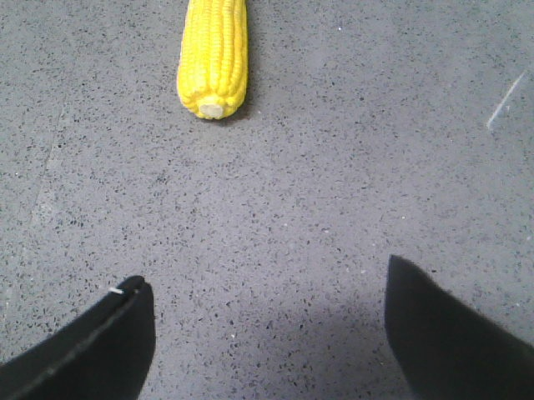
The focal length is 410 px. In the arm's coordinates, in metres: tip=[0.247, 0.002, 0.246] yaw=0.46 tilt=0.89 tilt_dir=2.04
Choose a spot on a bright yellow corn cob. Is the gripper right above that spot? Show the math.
Bright yellow corn cob: pixel (214, 56)
Where the gripper would land: (279, 370)
Offset right in the picture ≈ -0.040 m
Offset up in the picture ≈ 0.202 m
Picture right, in the arm's axes = (cos(yaw), sin(yaw)) = (cos(0.46), sin(0.46)) = (0.896, 0.444)
Picture up, in the arm's axes = (-sin(yaw), cos(yaw)) = (-0.444, 0.896)
Move = offset right · picture right + offset up · picture up = -0.040 · (0.896, 0.444) + 0.202 · (-0.444, 0.896) = (-0.126, 0.163) m
Goal = tip + move = (0.247, 0.002) + (-0.126, 0.163) = (0.121, 0.165) m
Distance to move = √((-0.126)² + 0.163²) = 0.206 m
Lined up (within 0.02 m)? 0.206 ≥ 0.02, so no
